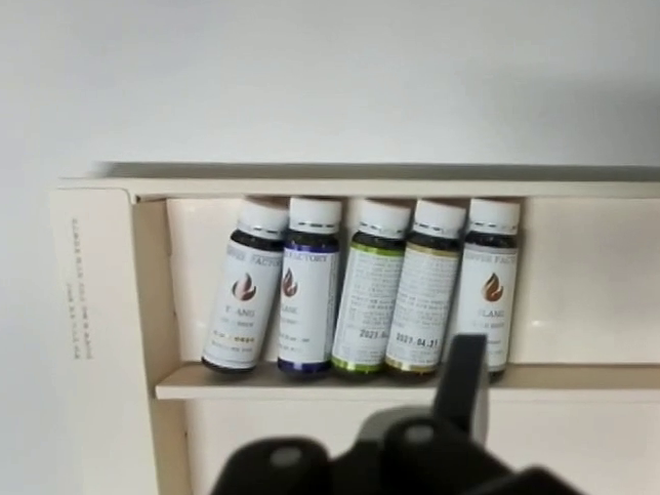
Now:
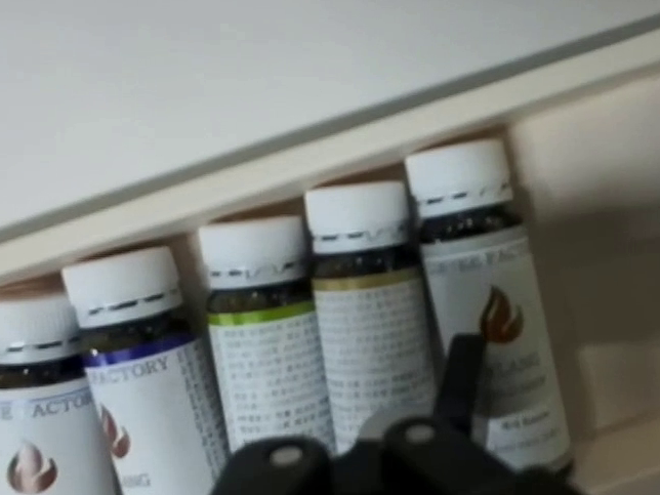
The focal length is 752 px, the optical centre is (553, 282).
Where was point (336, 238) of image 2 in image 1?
[426, 227]
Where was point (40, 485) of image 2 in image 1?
[245, 297]
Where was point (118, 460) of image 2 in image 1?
[285, 297]
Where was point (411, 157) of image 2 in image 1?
[474, 199]
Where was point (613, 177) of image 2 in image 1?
[568, 238]
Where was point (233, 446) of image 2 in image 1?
[341, 309]
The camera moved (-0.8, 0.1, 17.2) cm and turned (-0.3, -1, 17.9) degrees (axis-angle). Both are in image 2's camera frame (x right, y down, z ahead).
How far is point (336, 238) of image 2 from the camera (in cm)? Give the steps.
Same point in image 1: (426, 227)
Lens distortion: small
Corrected for the turn = (426, 227) rotated by (0.3, 1, -17.9) degrees = (428, 263)
Disparity in x = 428 - 336 = 92 px
Pixels from centre = 428 - 553 = -125 px
Depth = (focal length · move right - pixels from centre · move ahead) / disparity = (752 · (-0.8) - (-125) · 17.2) / 92 = (-601.6 - (-2150)) / 92 = 1548.4 / 92 = 16.8 cm
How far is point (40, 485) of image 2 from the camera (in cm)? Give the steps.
Same point in image 1: (245, 297)
Lens distortion: small
Corrected for the turn = (245, 297) rotated by (0.3, 1, -17.9) degrees = (279, 384)
Disparity in x = 279 - 40 = 239 px
Pixels from centre = 279 - 553 = -274 px
Depth = (focal length · move right - pixels from centre · move ahead) / disparity = (752 · (-0.8) - (-274) · 17.2) / 239 = (-601.6 - (-4712.8)) / 239 = 4111.2 / 239 = 17.2 cm
